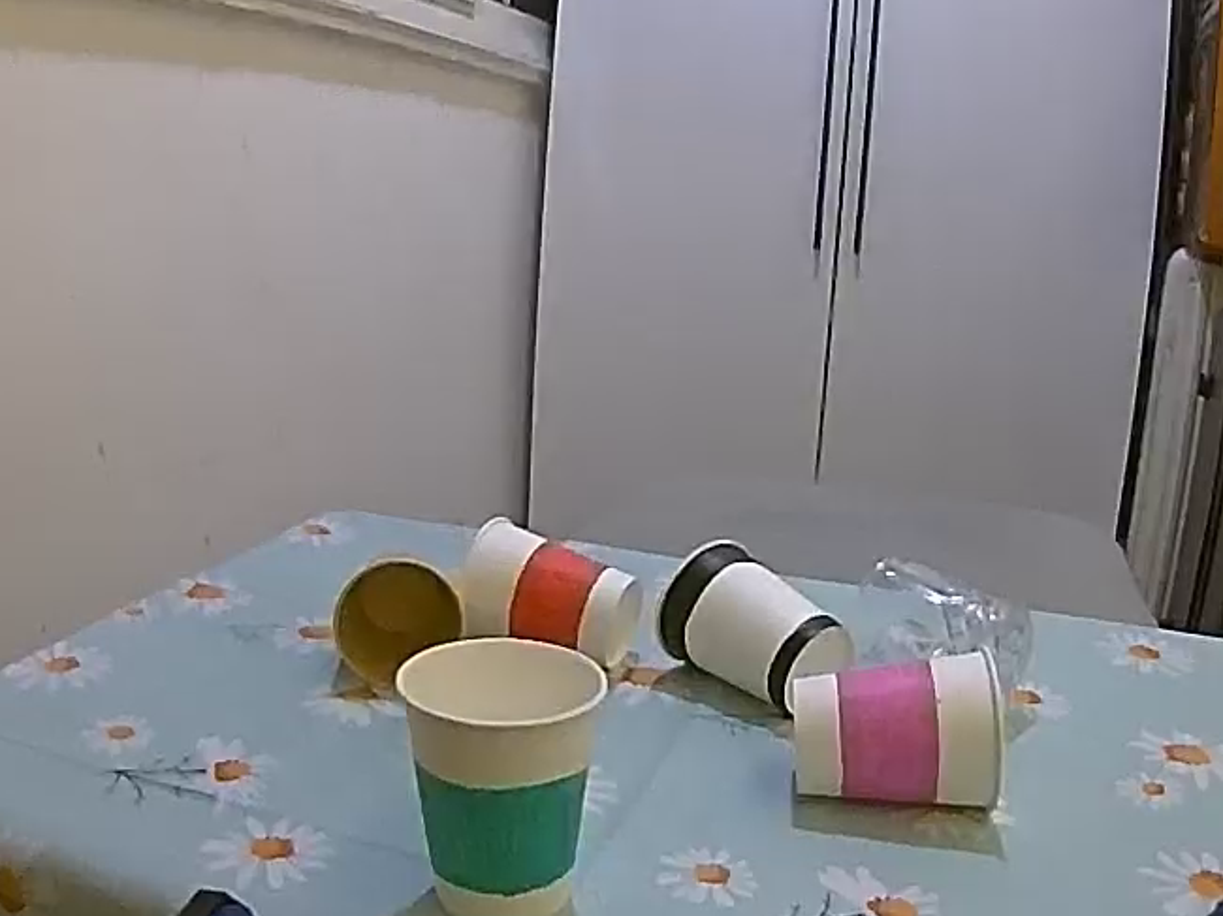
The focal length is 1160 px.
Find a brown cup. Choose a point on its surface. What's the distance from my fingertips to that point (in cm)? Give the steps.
Where the fingertips would meet: pixel (734, 906), depth ≈ 12.9 cm
Brown cup: pixel (396, 621), depth ≈ 61.0 cm
Ahead = object depth − fingertip depth = 61.0 − 12.9 = 48.1 cm
Right of the fingertips ≈ -17.9 cm
Down from the fingertips ≈ -1.8 cm
Distance = √(ahead² + right² + down²) = √(48.1² + (-17.9)² + (-1.8)²) = 51.4 cm
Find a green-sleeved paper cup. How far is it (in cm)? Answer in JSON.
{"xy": [503, 781], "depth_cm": 38.7}
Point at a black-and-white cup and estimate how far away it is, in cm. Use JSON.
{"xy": [751, 621], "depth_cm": 60.8}
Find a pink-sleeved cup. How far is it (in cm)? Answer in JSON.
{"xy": [898, 728], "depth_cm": 50.0}
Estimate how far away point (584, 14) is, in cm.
176.9
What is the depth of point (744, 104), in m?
1.758
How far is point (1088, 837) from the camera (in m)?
0.504
